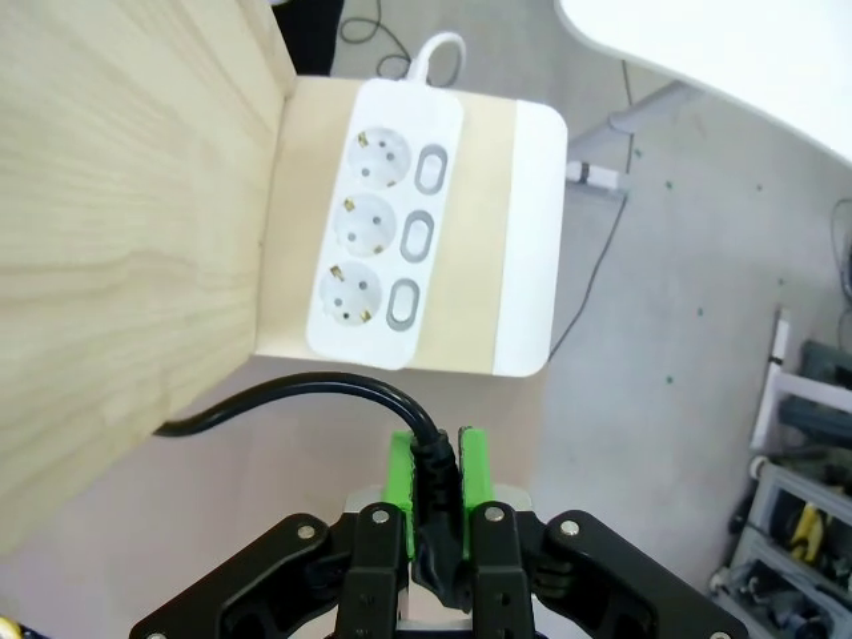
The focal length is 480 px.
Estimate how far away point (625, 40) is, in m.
0.393
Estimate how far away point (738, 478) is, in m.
1.486
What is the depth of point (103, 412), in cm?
11.9
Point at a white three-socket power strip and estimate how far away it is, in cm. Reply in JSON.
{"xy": [388, 240], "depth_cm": 28.8}
